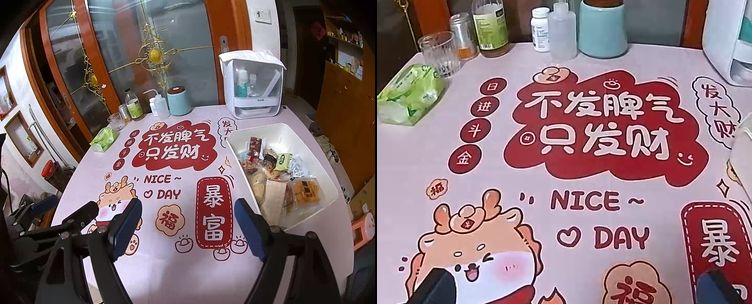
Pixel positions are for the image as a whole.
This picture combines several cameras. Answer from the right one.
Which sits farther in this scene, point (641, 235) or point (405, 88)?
point (405, 88)

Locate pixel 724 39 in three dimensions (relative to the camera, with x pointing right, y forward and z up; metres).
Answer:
(0.321, 0.564, 0.238)

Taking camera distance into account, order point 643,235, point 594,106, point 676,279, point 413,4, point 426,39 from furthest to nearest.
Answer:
point 413,4, point 426,39, point 594,106, point 643,235, point 676,279

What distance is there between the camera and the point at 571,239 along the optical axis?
0.387 metres

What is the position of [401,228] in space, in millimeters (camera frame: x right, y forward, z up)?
(-236, 407, -105)

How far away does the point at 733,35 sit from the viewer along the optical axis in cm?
53.0

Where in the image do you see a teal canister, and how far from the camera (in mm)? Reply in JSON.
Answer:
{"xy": [602, 24], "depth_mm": 635}

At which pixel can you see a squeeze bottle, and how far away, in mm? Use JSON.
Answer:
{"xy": [561, 29], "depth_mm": 652}

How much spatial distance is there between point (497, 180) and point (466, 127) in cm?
14.7

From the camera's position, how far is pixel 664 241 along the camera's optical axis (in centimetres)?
37.7

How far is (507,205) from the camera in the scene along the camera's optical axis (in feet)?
1.403

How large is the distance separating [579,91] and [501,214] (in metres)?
0.297

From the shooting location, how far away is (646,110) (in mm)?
558

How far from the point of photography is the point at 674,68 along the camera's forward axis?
2.175 feet

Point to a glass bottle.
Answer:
(489, 21)

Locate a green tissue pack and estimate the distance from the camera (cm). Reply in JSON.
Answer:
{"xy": [408, 94], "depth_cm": 57.6}

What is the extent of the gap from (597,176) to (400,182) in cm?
31.5

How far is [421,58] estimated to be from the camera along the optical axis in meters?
0.754

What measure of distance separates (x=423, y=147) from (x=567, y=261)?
1.072 ft

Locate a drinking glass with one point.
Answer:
(437, 55)

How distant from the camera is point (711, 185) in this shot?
0.434 m

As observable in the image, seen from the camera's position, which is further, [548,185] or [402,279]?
[548,185]
